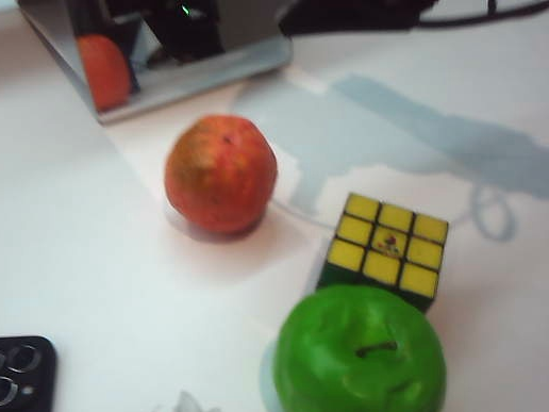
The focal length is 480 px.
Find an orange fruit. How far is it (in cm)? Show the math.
Position in the image: (107, 73)
Edge pixels: (87, 74), (125, 63)
Size in pixels = √((125 − 87)² + (74 − 63)²) = 40 px
Actual size ≈ 3.2 cm
Depth = focal length × actual size ÷ size in pixels = 480 × 3.2 ÷ 40 = 38.4 cm
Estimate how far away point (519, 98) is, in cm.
44.1
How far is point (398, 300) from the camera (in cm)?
22.9
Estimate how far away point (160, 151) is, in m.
0.39
